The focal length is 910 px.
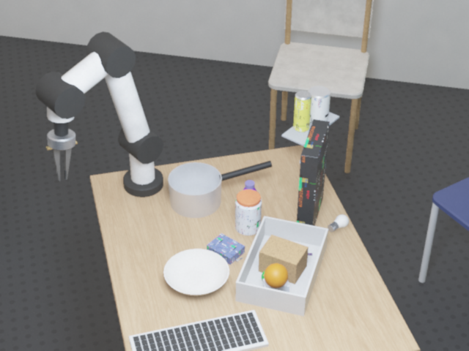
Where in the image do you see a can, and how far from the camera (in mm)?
[302,111], 2913 mm

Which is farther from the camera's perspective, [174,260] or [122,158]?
[122,158]

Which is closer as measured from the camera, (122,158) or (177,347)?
(177,347)

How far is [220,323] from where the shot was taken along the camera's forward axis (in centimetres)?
249.8

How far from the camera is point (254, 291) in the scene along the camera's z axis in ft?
8.329

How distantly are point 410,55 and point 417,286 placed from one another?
5.391 ft

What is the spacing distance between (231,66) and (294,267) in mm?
2778

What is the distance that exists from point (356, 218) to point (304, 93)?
4.547 ft

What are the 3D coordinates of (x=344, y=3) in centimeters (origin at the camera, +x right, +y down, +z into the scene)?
(52.6, -82.4, 432.2)

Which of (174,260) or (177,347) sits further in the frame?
(174,260)

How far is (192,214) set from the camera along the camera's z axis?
2862 millimetres

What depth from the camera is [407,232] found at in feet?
13.424

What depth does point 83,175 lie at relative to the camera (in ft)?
14.467

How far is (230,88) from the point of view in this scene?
504.0 cm

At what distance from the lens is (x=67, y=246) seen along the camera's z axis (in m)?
4.003

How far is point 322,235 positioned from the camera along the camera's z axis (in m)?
2.735

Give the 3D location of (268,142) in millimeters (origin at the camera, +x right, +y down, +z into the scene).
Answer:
(174, -167, 4631)

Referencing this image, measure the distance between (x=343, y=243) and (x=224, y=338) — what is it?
540 millimetres
